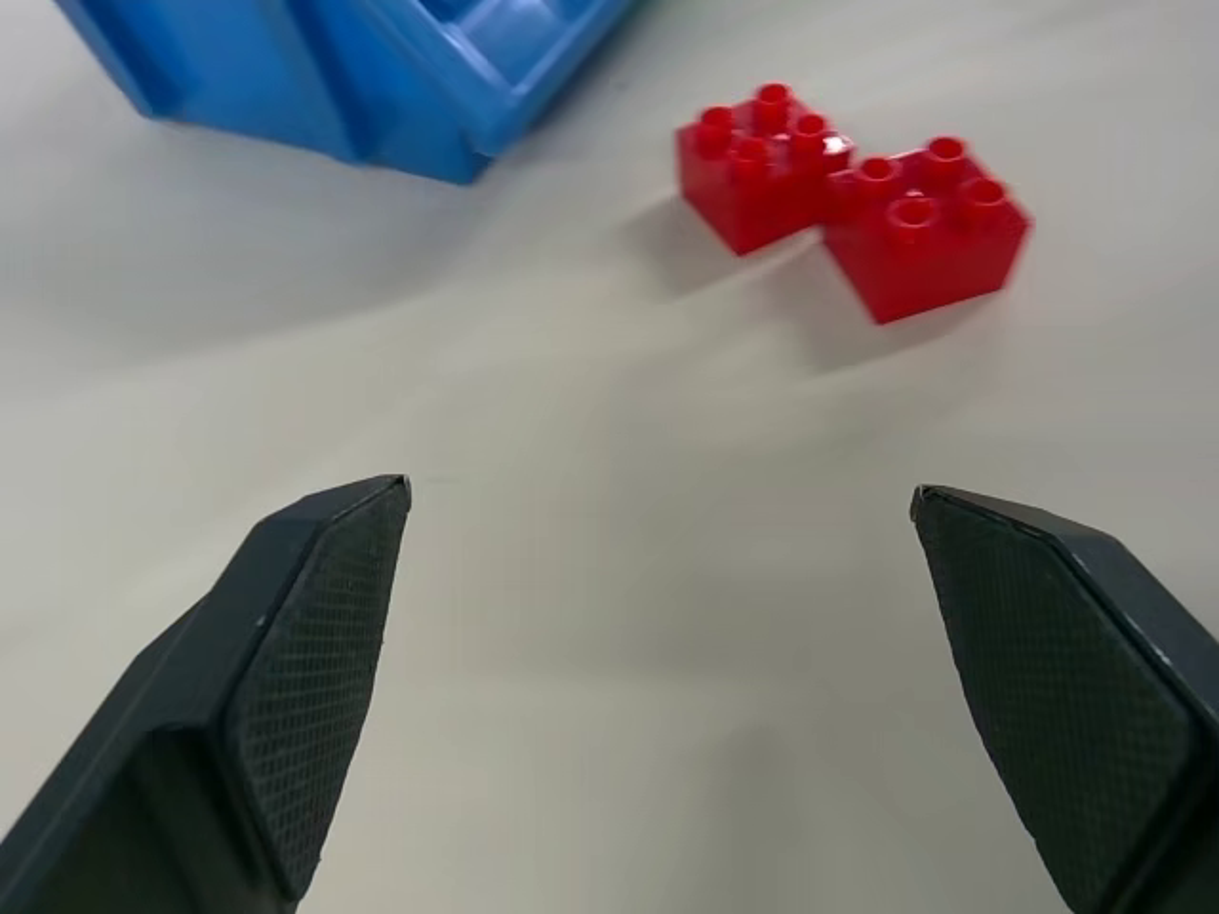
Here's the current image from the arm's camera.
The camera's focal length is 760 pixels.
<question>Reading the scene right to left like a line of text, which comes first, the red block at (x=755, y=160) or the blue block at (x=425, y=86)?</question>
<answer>the red block</answer>
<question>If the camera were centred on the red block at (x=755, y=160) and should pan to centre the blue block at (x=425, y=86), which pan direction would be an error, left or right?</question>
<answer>right</answer>
